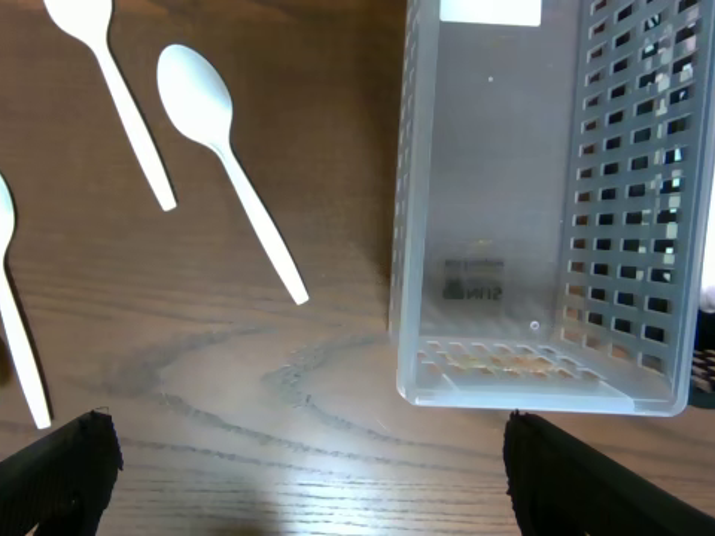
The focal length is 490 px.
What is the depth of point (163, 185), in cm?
28.5
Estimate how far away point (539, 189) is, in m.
0.29
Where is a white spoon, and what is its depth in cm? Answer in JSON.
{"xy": [194, 96], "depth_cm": 28.0}
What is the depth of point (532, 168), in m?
0.29
